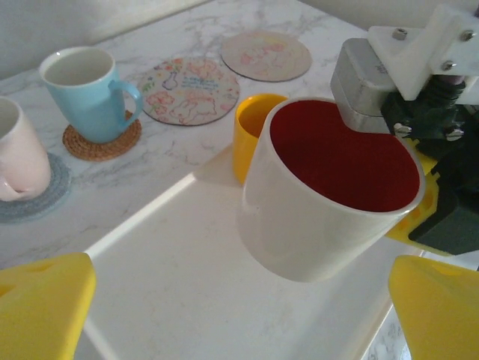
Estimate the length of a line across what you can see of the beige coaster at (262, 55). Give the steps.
Physical size ≈ 17.7 cm
Edge pixels: (222, 49), (310, 62)
Apparent size = √((310 − 222)² + (62 − 49)²) = 89 px
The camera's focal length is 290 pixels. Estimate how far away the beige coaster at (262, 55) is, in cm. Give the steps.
Depth = focal length × physical size ÷ apparent size = 290 × 17.7 ÷ 89 = 57.7 cm
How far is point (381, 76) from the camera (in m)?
0.111
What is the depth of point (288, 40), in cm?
61.7
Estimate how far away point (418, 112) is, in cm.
10.5
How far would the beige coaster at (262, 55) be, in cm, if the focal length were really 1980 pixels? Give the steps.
Depth = focal length × physical size ÷ apparent size = 1980 × 17.7 ÷ 89 = 393.8 cm
